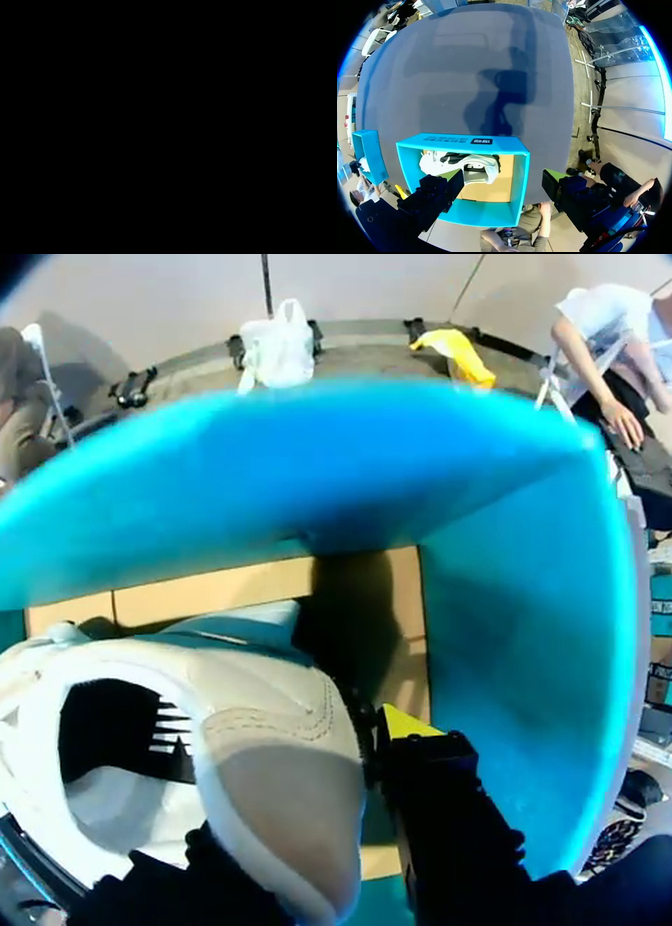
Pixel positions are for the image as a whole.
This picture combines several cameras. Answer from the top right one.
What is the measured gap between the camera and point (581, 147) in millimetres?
1306

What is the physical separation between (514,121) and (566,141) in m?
0.23

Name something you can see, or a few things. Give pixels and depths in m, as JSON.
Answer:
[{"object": "white sneaker", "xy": [460, 164], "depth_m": 0.273}]

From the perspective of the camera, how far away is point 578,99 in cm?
118.9

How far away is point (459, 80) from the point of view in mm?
328

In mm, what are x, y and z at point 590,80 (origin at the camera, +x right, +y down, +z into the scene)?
(1288, -720, 1158)

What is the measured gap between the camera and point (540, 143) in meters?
0.38

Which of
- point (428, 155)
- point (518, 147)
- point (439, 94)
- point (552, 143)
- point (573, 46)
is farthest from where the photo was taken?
point (573, 46)

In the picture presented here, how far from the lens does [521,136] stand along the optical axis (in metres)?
0.37

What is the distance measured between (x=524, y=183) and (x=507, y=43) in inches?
17.81

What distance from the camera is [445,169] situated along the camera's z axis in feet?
0.92

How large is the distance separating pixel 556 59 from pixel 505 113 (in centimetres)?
29.8

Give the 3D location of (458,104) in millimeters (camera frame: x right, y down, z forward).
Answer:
(-151, -80, 340)

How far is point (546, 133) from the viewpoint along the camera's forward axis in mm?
379

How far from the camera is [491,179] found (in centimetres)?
25.8

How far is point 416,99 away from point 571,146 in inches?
63.61

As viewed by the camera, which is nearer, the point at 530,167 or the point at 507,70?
the point at 507,70

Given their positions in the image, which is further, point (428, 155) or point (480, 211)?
point (480, 211)
